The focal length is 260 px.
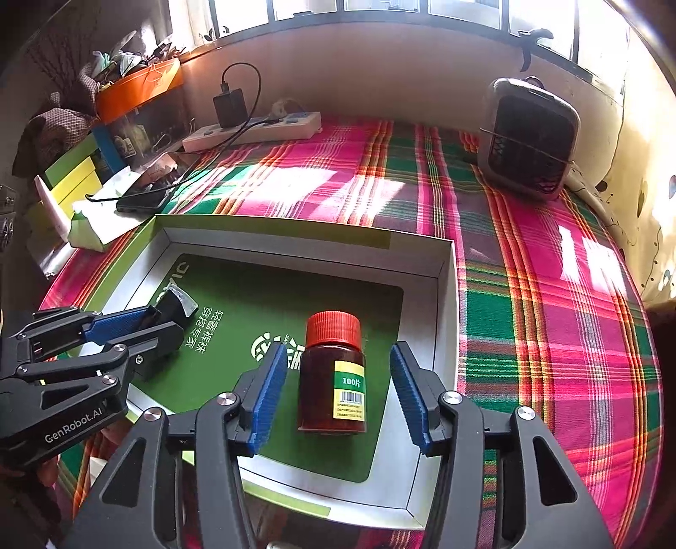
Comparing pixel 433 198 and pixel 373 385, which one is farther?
pixel 433 198

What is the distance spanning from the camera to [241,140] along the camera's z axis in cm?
35.7

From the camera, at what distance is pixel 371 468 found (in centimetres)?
10.1

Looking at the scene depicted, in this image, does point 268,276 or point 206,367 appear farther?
point 268,276

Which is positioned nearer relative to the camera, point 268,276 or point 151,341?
point 151,341

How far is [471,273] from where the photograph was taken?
17.2 centimetres

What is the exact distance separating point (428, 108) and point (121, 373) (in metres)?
0.510

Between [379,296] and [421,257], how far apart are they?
36 millimetres

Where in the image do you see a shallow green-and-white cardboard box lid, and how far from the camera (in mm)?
(443, 270), 152 mm

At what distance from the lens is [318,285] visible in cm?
17.1

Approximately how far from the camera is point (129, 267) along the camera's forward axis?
6.63 inches

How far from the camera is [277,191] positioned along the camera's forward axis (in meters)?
0.250

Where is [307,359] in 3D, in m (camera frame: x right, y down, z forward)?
(-0.013, 0.033, 0.111)

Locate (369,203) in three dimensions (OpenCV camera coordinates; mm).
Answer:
(31, -72, 227)

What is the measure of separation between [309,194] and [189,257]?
0.416 ft

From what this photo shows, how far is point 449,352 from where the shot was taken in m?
0.111

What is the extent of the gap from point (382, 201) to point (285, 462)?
0.711 feet

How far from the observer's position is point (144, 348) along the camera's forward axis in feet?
0.361

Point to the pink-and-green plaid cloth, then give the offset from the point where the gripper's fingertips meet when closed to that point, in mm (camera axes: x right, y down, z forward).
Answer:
(527, 295), offset (142, -27, 27)
